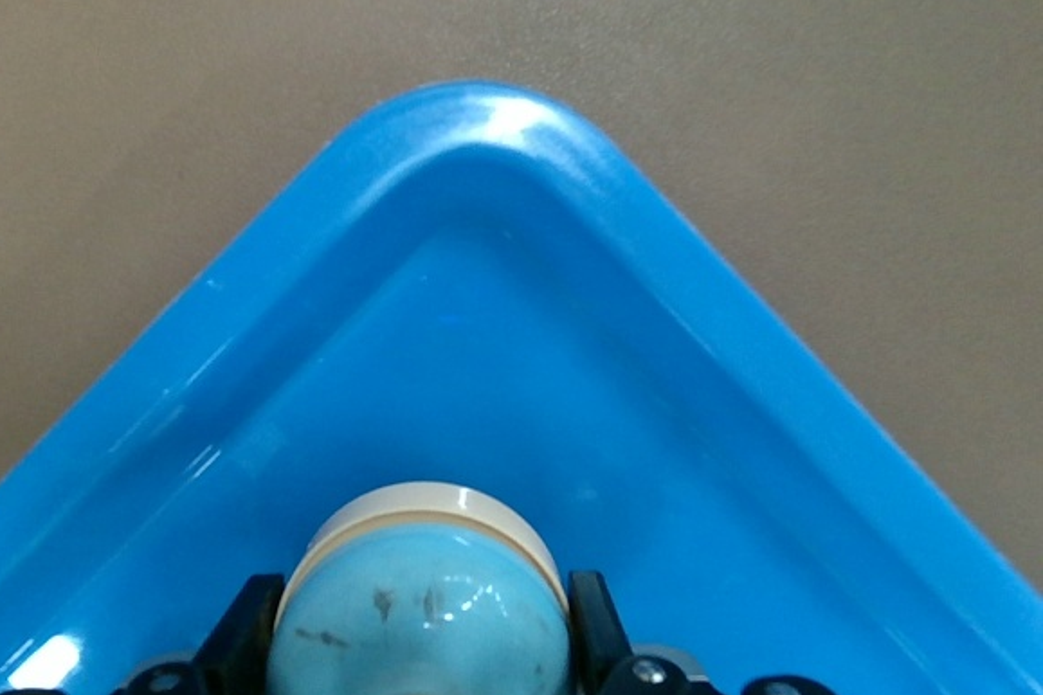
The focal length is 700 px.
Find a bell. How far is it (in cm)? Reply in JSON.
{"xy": [422, 580], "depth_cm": 11.8}
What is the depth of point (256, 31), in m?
0.160
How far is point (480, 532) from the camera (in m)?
0.130
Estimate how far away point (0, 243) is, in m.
0.164
